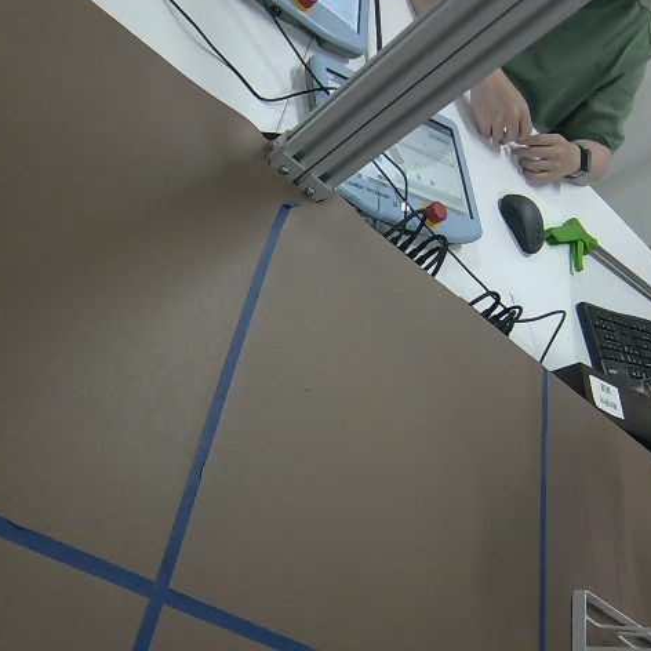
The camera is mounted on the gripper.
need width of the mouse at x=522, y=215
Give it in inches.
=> around 2.3 in
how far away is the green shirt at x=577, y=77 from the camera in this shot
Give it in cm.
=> around 128.8 cm
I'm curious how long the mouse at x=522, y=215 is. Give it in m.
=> around 0.099 m
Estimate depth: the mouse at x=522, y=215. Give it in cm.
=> around 105.1 cm
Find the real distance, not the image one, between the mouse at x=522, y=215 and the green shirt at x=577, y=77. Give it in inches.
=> around 17.6 in
